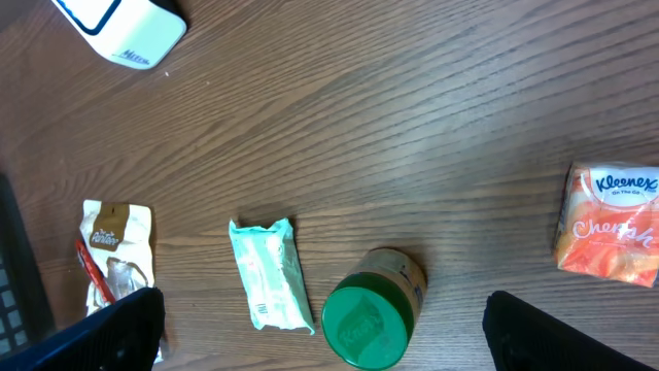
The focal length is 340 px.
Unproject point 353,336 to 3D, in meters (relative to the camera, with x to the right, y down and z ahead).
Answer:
(0.020, 0.111, 0.241)

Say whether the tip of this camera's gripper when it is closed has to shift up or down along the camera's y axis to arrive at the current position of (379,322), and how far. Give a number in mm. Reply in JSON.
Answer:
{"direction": "down", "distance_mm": 61}

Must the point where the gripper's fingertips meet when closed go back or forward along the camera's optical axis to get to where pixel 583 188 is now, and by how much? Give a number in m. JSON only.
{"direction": "forward", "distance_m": 0.121}

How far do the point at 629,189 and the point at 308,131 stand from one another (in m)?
0.242

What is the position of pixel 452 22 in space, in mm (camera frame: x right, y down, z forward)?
(97, -125, 256)

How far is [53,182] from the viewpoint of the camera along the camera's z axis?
20.94 inches

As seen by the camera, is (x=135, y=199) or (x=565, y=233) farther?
(x=135, y=199)

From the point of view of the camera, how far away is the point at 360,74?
29.3cm

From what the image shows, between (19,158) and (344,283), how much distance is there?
0.635 metres

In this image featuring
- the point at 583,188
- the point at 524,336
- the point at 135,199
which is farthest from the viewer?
the point at 135,199

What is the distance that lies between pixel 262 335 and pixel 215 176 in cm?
19.4

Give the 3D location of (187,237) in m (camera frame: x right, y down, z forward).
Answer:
(-0.174, 0.068, 0.419)

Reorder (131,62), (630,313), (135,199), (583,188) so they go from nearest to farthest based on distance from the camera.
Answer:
1. (583,188)
2. (630,313)
3. (131,62)
4. (135,199)

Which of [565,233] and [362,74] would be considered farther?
[362,74]

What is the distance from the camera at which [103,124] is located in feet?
1.488

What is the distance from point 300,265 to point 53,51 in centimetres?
47.5

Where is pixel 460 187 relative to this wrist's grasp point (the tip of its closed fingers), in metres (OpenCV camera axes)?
(0.110, -0.032, 0.178)

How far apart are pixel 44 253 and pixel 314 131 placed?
57.2cm

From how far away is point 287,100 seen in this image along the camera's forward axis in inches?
12.87

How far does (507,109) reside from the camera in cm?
25.0

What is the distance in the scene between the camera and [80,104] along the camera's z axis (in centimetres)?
46.8

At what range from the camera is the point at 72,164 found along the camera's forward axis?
500mm

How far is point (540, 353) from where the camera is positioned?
7.1cm

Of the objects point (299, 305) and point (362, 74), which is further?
point (299, 305)

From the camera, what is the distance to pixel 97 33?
1.099ft

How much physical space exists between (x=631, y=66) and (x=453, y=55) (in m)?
0.112

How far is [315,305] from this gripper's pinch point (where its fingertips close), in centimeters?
27.5
